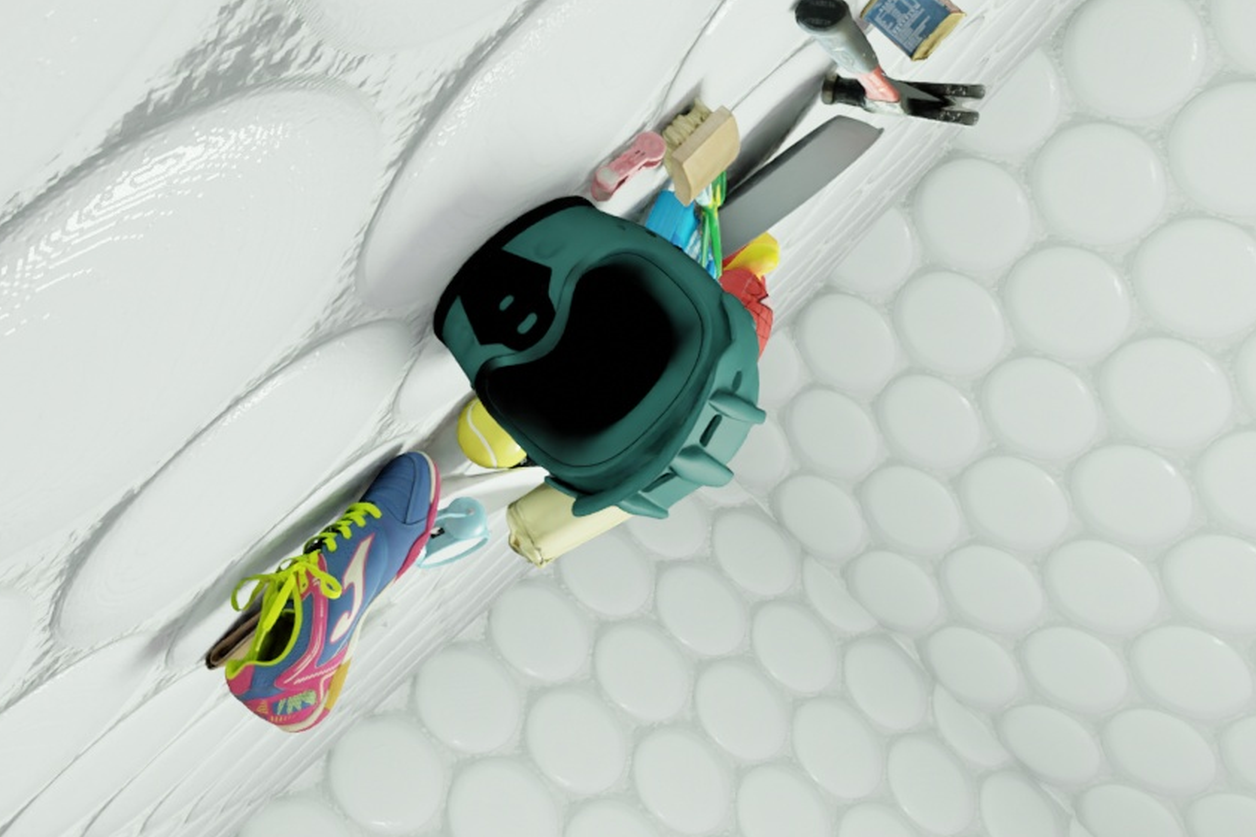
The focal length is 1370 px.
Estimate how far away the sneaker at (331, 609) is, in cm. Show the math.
Edges: (416, 452), (259, 717)
True span parallel to the image plane ~ 23.2 cm
Span in pixels = sqrt((416 - 259)**2 + (717 - 452)**2) = 308 px
Depth = focal length * true span / span in pixels = 1370 * 23.2 / 308 = 103.2 cm
